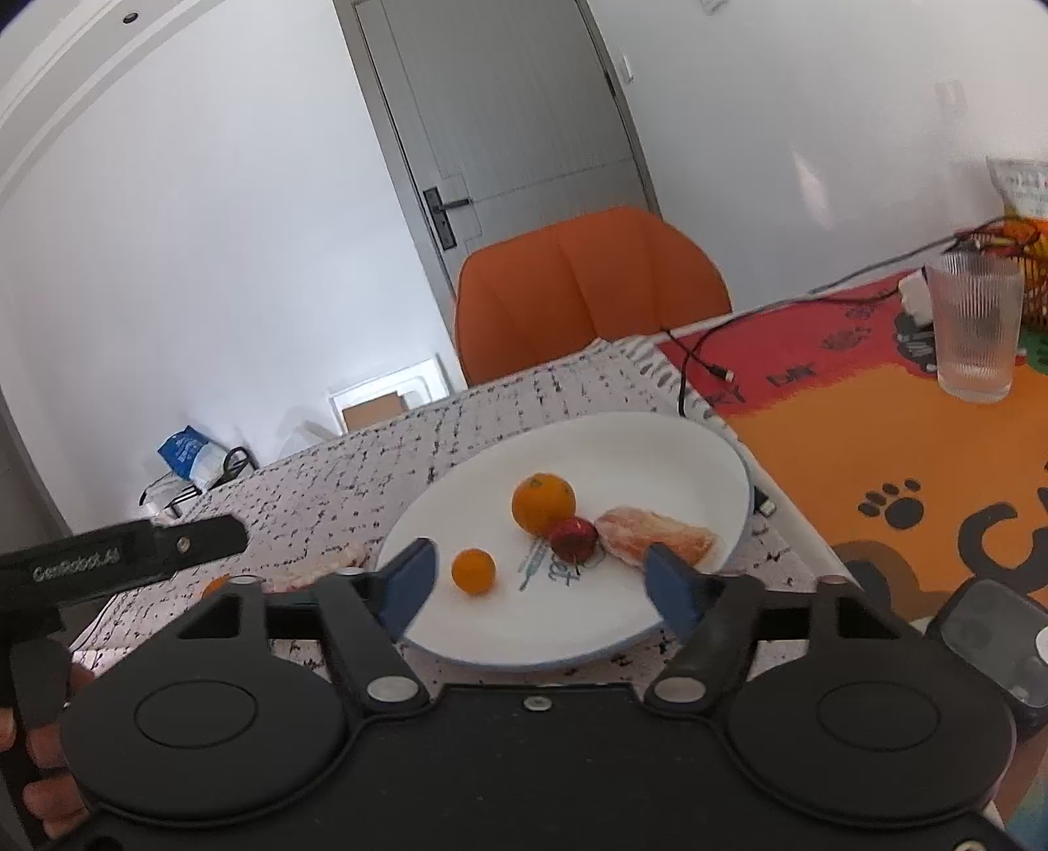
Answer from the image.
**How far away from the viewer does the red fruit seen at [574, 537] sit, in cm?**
Around 24.7 centimetres

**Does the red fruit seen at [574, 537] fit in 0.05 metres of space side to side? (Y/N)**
Y

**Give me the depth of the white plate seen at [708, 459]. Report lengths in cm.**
Around 25.6 centimetres

